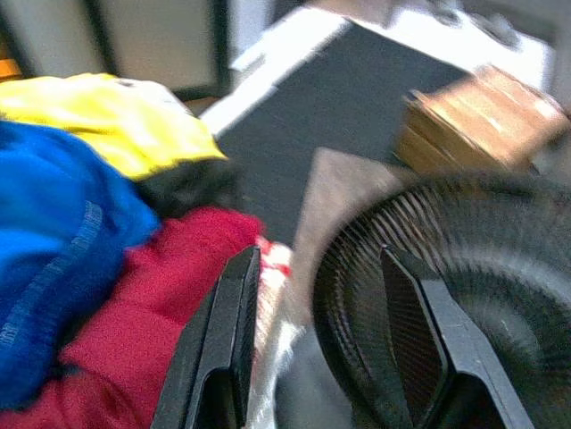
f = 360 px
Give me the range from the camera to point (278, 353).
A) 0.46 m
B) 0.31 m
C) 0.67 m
C)
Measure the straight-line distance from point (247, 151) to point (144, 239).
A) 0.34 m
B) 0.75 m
B)
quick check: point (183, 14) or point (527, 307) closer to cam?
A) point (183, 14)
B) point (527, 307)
B)
